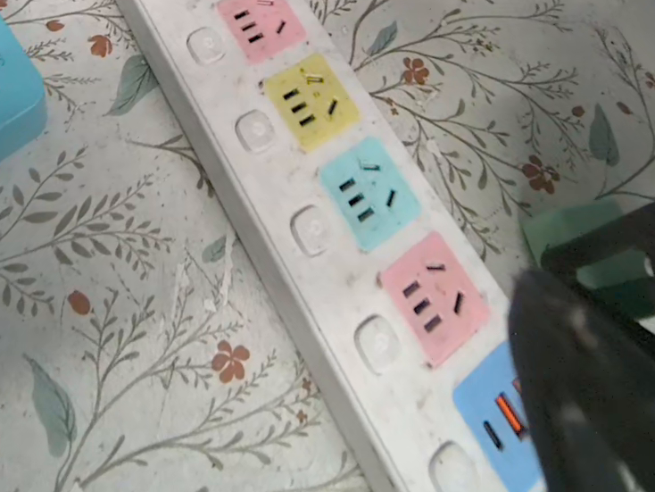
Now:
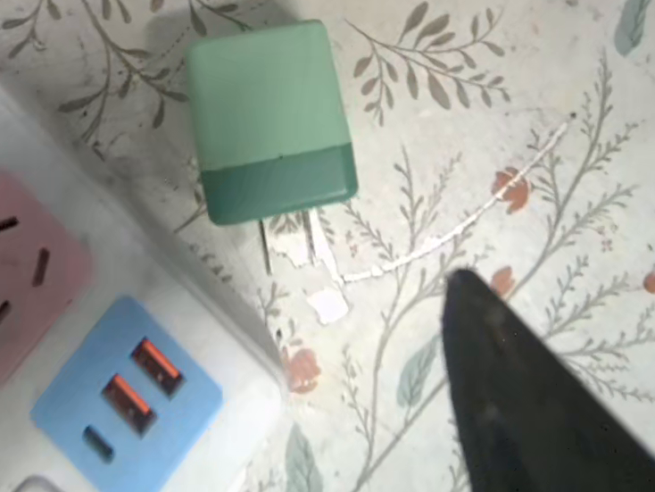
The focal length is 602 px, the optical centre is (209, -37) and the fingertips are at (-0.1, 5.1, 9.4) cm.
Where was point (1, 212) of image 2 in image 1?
[436, 258]
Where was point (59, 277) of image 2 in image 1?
[468, 313]
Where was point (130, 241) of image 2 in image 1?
[509, 307]
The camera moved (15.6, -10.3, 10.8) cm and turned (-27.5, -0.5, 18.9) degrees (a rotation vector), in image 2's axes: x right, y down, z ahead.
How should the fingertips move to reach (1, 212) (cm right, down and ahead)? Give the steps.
In image 1: (436, 258)
Lens distortion: small
Without the rotation = (436, 258) rotated by (27.5, 0.5, -18.9) degrees = (456, -128)
Shift in x = 456 - 1 = 455 px
Pixels from centre = 456 - 209 = 247 px
Depth = (focal length · move right - pixels from centre · move ahead) / shift = (602 · 15.6 - 247 · 10.8) / 455 = (9391.2 - 2667.6) / 455 = 6723.6 / 455 = 14.8 cm
Right of the camera ≈ -5.1 cm
Down from the camera ≈ 5.7 cm
From the fingertips = (right, down, depth) - fingertips = (-5.1, 5.7, 14.8) - (-0.1, 5.1, 9.4) = (-5.0, 0.6, 5.4) cm
Between the fingers? no
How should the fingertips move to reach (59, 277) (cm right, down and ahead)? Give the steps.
In image 1: (468, 313)
Lens distortion: small
Without the rotation = (468, 313) rotated by (27.5, 0.5, -18.9) degrees = (491, -92)
Shift in x = 491 - 59 = 432 px
Pixels from centre = 491 - 209 = 282 px
Depth = (focal length · move right - pixels from centre · move ahead) / shift = (602 · 15.6 - 282 · 10.8) / 432 = (9391.2 - 3045.6) / 432 = 6345.6 / 432 = 14.7 cm
Right of the camera ≈ -3.7 cm
Down from the camera ≈ 7.2 cm
From the fingertips = (right, down, depth) - fingertips = (-3.7, 7.2, 14.7) - (-0.1, 5.1, 9.4) = (-3.6, 2.1, 5.3) cm
Between the fingers? no
